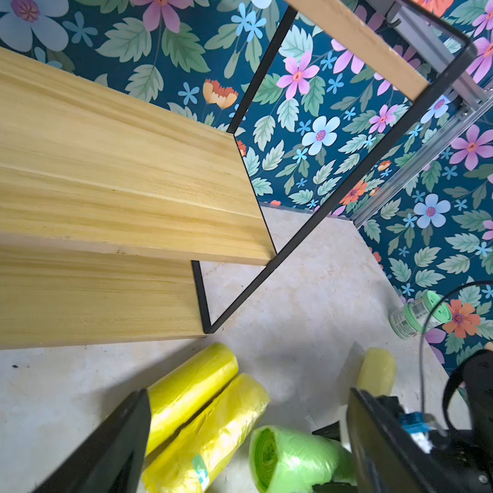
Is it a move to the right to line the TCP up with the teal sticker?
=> No.
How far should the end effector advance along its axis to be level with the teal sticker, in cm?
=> 7.9 cm.
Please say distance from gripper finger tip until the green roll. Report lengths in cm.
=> 20.1 cm.
